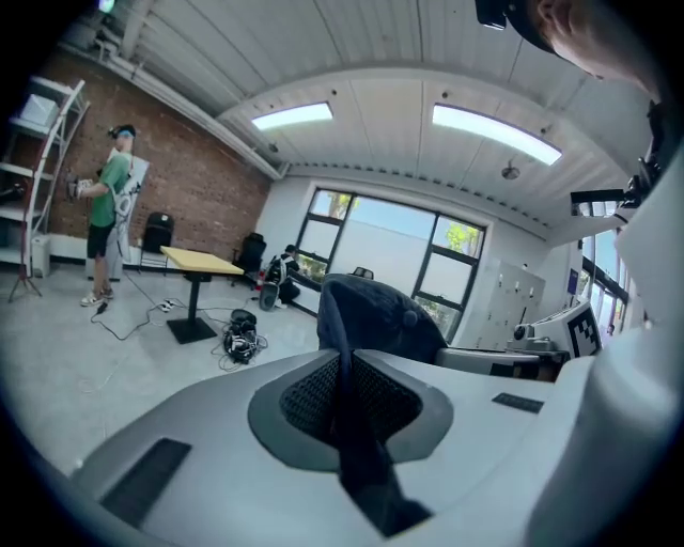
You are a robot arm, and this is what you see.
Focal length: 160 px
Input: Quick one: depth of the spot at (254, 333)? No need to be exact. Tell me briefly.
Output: Roughly 1.4 meters from the viewpoint.
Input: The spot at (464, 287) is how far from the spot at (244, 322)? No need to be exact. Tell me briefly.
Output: My estimate is 3.3 meters.
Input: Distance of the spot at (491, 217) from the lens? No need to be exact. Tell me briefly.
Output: Somewhere near 2.1 meters.
